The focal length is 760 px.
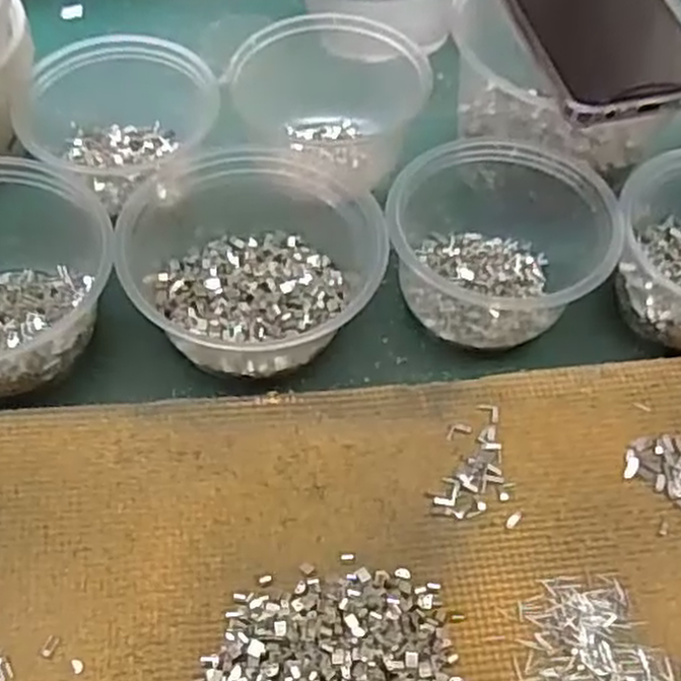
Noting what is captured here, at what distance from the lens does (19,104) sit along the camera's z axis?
451 mm

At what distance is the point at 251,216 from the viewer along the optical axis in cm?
46.5

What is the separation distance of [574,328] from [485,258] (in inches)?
2.48

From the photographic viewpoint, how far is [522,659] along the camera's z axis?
0.322 meters

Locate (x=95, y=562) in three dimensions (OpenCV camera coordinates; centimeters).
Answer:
(-11.5, 10.4, 33.5)

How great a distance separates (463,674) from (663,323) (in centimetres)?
22.0

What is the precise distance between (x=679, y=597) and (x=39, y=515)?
0.990 feet

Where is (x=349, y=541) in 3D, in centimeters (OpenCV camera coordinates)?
(0.4, 9.7, 35.3)

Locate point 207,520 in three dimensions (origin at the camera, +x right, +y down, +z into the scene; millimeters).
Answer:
(-64, 87, 354)

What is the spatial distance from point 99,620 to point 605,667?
0.224 m

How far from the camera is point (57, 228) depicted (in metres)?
0.459

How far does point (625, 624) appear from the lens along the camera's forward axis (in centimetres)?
33.5

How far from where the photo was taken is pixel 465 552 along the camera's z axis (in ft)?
1.160

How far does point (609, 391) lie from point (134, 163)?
308 mm

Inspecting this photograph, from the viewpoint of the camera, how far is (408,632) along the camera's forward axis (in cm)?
31.3

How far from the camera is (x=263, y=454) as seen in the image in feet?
1.255

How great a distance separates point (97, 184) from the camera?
48.3 cm

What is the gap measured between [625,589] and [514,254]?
202 mm
